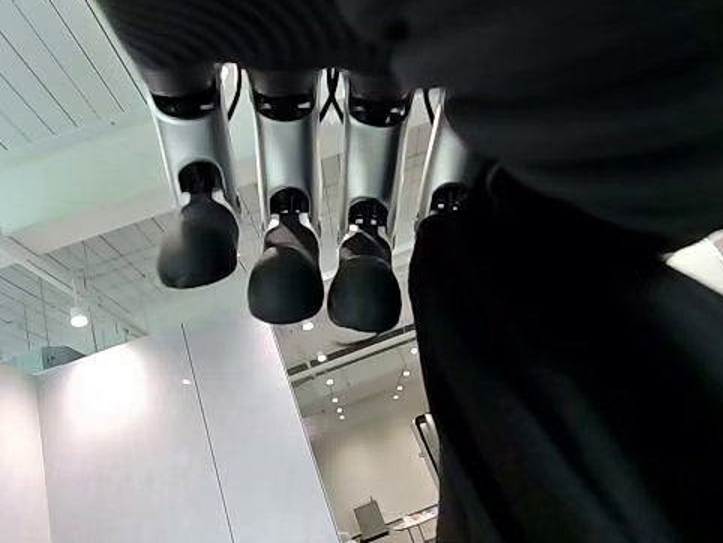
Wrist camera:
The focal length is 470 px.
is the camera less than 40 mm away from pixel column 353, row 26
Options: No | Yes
No
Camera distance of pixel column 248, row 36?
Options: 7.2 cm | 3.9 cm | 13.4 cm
7.2 cm
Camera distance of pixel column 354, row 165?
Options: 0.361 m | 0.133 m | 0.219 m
0.133 m
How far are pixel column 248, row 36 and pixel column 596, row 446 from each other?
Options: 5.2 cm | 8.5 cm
8.5 cm
